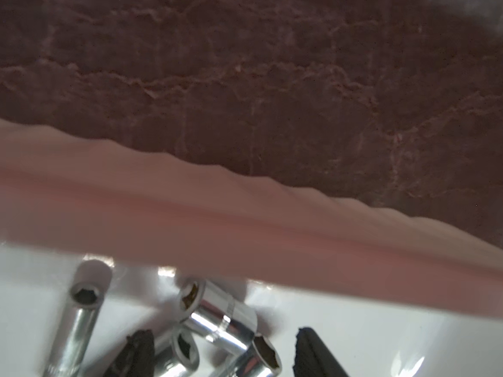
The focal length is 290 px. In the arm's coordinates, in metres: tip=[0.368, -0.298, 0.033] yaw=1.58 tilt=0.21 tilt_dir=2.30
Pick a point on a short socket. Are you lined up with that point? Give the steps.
Short socket: at (245, 374)
Going straight down, the gripper lands at: (222, 335)
Error right in the picture: about 0.010 m
Error up in the picture: about -0.023 m
Picture right, in the arm's axes = (cos(yaw), sin(yaw)) = (cos(1.58), sin(1.58)) = (-0.009, 1.000)
Picture up, in the arm's axes = (-sin(yaw), cos(yaw)) = (-1.000, -0.009)
Move = error right * picture right + error up * picture up = 0.010 * (-0.009, 1.000) + (-0.023) * (-1.000, -0.009) = (0.023, 0.010) m
Goal = tip + move = (0.368, -0.298) + (0.023, 0.010) = (0.391, -0.288) m
Length of the move = sqrt(0.023^2 + 0.010^2) = 0.025 m
Lined up (within 0.02 m)? 0.025 >= 0.02, so no
